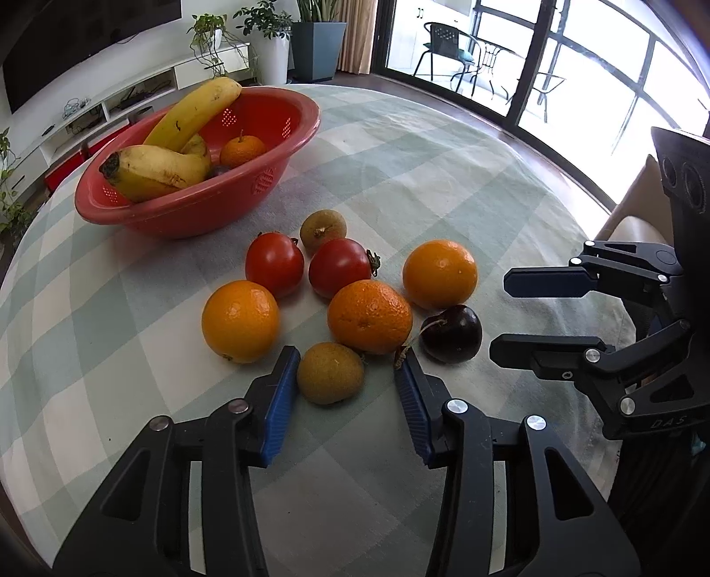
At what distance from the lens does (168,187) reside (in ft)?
0.37

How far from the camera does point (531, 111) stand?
1580 millimetres

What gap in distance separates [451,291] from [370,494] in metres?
0.10

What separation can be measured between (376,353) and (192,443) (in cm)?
7.8

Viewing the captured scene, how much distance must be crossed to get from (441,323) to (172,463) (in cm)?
11.7

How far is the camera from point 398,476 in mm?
98

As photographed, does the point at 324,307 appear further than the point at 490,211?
No

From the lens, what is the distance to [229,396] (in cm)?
11.2

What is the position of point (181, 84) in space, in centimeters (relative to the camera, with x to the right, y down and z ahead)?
(-102.6, -123.7, 112.2)

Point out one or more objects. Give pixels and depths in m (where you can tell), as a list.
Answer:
- checked tablecloth (443, 146): 0.259 m
- dark plum (451, 332): 0.116 m
- small orange (242, 150): 0.182 m
- red basket (266, 177)

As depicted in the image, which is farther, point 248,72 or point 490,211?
point 248,72

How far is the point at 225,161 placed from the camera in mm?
183

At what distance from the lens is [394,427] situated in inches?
4.37

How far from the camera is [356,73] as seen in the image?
76.17 inches

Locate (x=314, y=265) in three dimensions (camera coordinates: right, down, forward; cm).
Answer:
(-1.6, -0.9, 13.4)

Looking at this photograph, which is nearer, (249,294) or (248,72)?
(249,294)

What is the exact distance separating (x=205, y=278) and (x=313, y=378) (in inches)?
3.64

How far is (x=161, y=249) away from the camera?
6.09 inches
